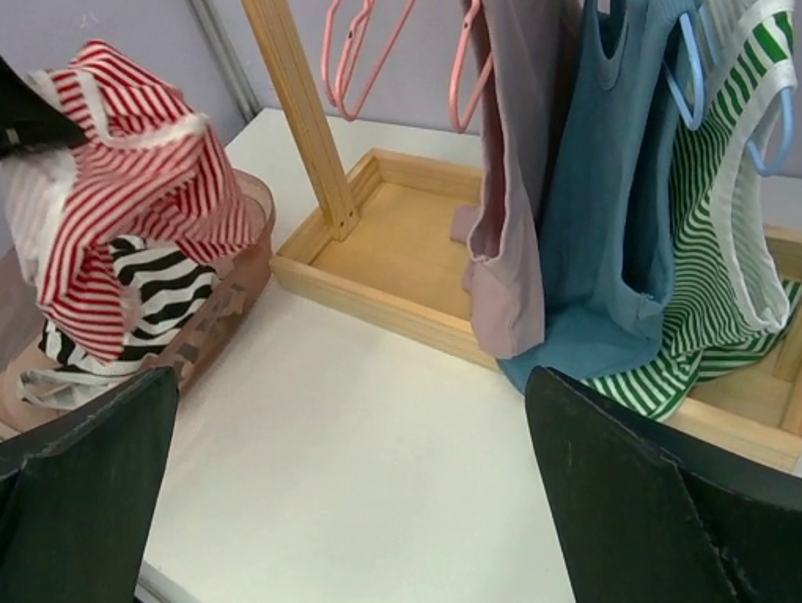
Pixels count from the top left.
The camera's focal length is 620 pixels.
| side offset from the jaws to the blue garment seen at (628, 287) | right 179 mm |
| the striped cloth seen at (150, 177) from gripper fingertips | 424 mm |
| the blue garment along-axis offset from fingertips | 183 mm |
